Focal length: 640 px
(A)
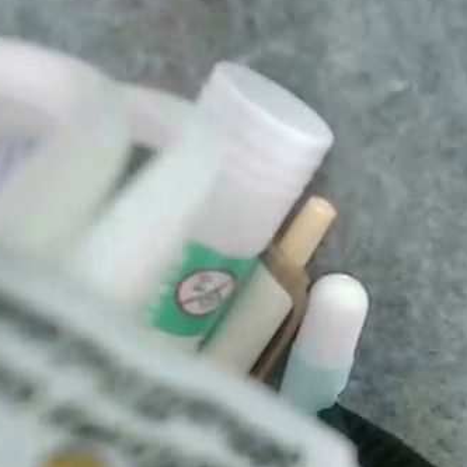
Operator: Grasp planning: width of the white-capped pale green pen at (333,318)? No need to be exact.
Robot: approximately 0.01 m
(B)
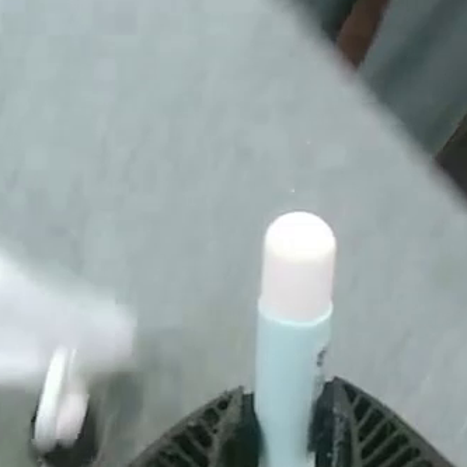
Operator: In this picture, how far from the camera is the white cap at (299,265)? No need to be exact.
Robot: approximately 0.11 m
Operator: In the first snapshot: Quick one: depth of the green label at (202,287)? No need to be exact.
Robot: approximately 0.10 m
